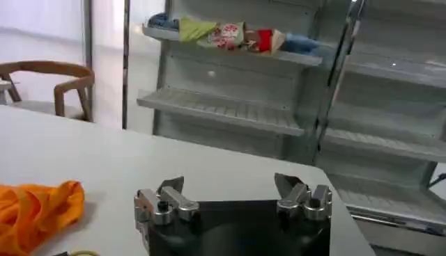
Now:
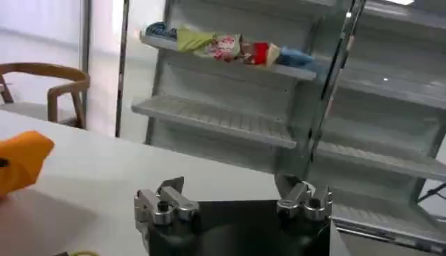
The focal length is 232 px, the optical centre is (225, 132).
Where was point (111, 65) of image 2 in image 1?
[115, 60]
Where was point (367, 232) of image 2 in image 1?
[377, 218]
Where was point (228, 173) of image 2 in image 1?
[237, 162]
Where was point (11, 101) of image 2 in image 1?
[19, 100]
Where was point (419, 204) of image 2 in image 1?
[430, 188]
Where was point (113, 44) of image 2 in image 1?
[116, 38]
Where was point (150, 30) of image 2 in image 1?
[152, 21]
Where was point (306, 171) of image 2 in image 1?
[314, 157]
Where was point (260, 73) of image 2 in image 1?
[265, 61]
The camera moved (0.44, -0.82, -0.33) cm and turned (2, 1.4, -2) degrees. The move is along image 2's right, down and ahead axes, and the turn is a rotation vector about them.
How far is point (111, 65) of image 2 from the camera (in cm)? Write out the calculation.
Same point in image 1: (115, 60)
Lens distortion: small
Corrected for the turn = (115, 60) rotated by (-2, -1.4, 2) degrees = (112, 64)
Shift in x = 112 - 111 = 1 px, too small to triangulate
Estimated depth ≈ 179.7 cm
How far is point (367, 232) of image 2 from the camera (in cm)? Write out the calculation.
Same point in image 1: (377, 218)
Lens distortion: small
Corrected for the turn = (377, 218) rotated by (-2, -1.4, 2) degrees = (368, 231)
Shift in x = 368 - 367 = 1 px, too small to triangulate
Estimated depth ≈ 119.3 cm
